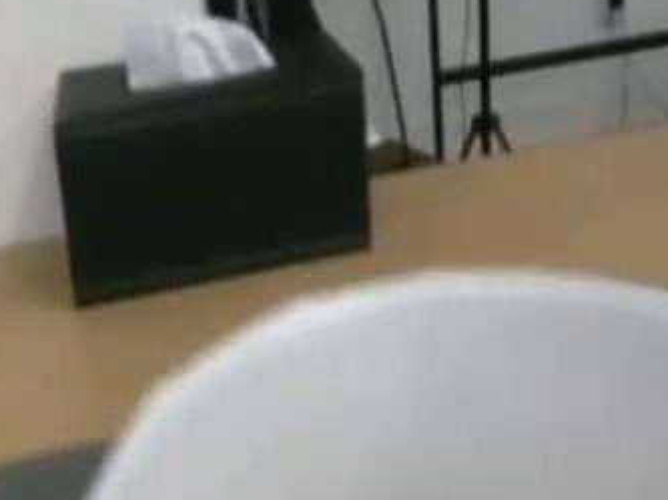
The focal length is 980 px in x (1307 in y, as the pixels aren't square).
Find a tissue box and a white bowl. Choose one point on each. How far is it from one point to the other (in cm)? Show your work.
Tissue box: at (201, 183), depth: about 63.0 cm
White bowl: at (562, 434), depth: about 34.3 cm
Difference across the image: about 17.1 cm
Depth difference = 63.0 - 34.3 = 28.7 cm
Straight-line distance = sqrt(difference across the image^2 + depth difference^2) = sqrt(17.1^2 + 28.7^2) = 33.4 cm
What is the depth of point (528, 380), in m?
0.35
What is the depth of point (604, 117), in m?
3.20
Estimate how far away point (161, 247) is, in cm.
63.5
